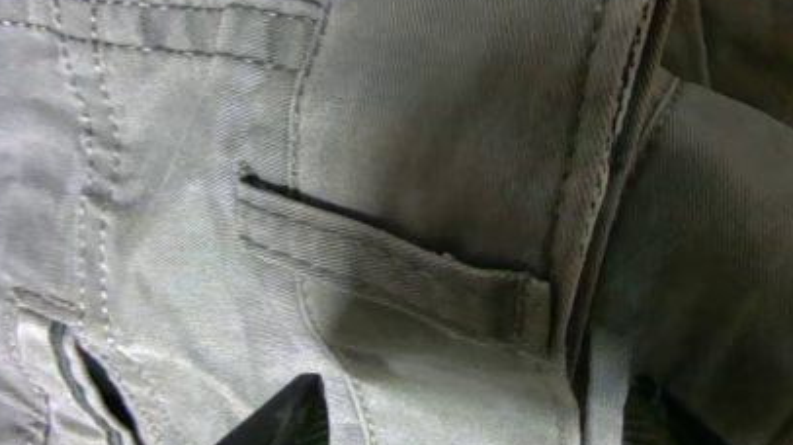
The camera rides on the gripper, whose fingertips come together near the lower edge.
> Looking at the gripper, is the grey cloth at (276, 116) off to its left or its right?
left
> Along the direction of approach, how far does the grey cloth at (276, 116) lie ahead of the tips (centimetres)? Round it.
2
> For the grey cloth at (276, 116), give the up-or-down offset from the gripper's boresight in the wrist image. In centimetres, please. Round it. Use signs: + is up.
+4
